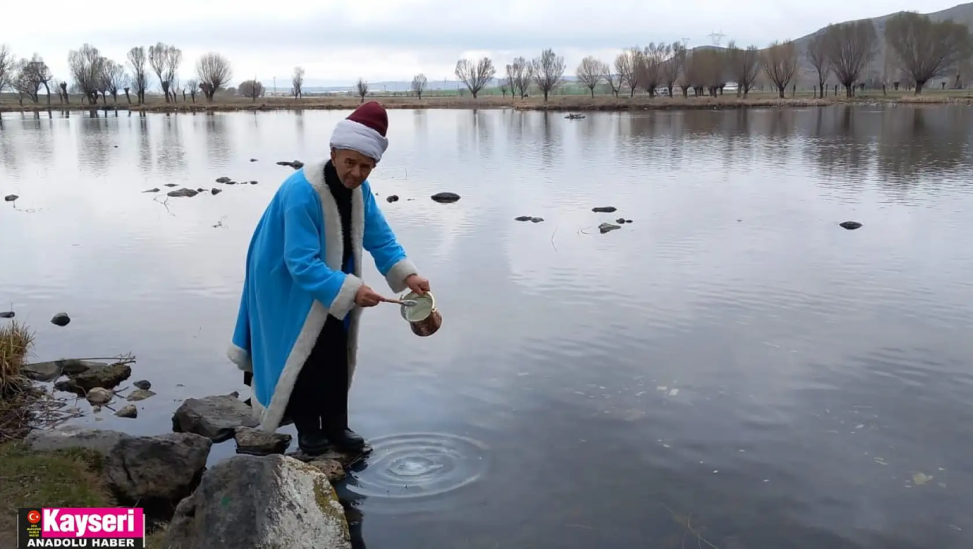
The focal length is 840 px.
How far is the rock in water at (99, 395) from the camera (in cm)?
687.5
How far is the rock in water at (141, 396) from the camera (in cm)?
700.4
